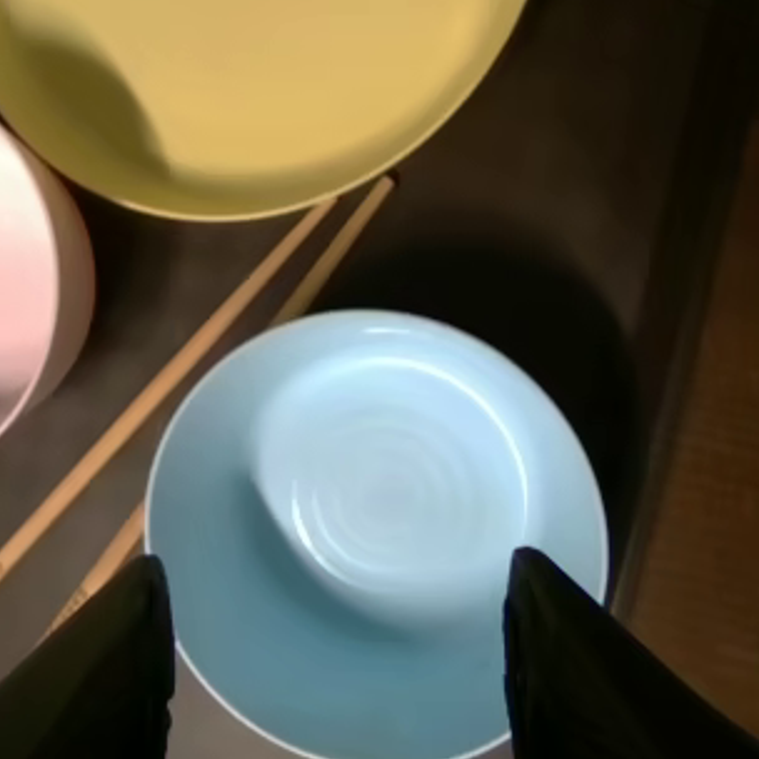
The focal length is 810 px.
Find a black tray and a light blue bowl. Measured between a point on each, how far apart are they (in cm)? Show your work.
Black tray: at (538, 240), depth ≈ 24.1 cm
Light blue bowl: at (370, 455), depth ≈ 25.3 cm
Gap in the image plane ≈ 8.2 cm
Depth gap = 25.3 − 24.1 = 1.2 cm
Distance = √(gap in the image plane² + depth gap²) = √(8.2² + 1.2²) = 8.3 cm
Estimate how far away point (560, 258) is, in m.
0.240
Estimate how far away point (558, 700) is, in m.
0.074
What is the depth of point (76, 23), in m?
0.266
